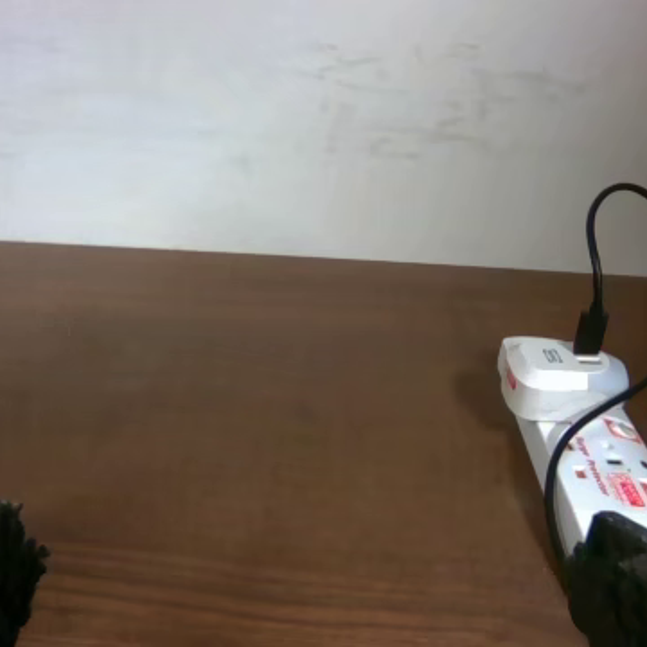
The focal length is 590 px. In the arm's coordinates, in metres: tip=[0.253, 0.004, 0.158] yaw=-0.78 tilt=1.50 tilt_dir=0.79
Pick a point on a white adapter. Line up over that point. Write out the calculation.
White adapter: at (558, 383)
Going straight down, the gripper lands: below the picture
Offset right in the picture ≈ 0.150 m
Offset up in the picture ≈ 0.218 m
Picture right, in the arm's axes = (cos(yaw), sin(yaw)) = (cos(-0.78), sin(-0.78)) = (0.711, -0.703)
Picture up, in the arm's axes = (-sin(yaw), cos(yaw)) = (0.703, 0.711)
Move = offset right × picture right + offset up × picture up = 0.150 × (0.711, -0.703) + 0.218 × (0.703, 0.711) = (0.260, 0.050) m
Goal = tip + move = (0.253, 0.004) + (0.260, 0.050) = (0.513, 0.054) m
Length of the move = √(0.260² + 0.050²) = 0.265 m
Already lined up (within 0.02 m)? 0.265 ≥ 0.02, so no
